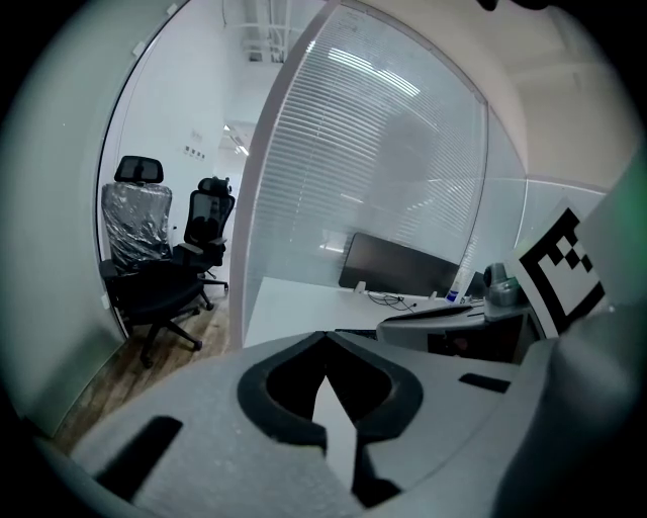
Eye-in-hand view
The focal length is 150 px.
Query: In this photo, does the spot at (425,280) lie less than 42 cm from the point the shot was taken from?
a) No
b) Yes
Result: a
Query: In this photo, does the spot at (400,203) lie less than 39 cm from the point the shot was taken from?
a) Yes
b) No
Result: b
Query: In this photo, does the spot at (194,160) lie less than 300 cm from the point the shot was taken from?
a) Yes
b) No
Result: a
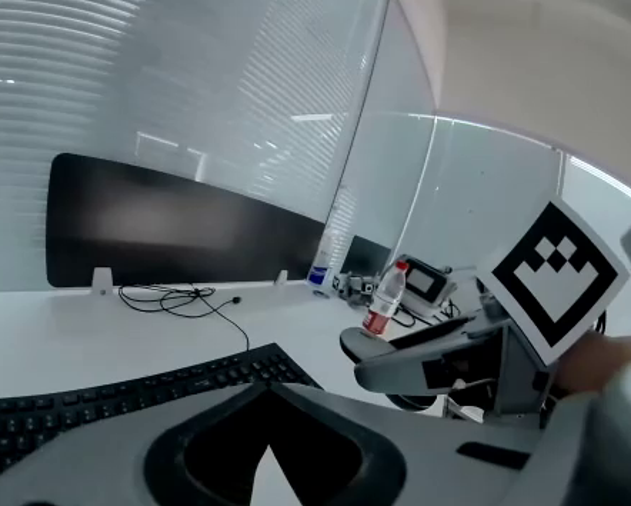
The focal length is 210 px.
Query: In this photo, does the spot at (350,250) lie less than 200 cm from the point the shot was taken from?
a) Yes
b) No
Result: a
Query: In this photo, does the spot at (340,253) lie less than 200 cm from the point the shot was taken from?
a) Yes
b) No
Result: a
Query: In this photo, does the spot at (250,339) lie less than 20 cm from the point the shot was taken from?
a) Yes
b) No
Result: b
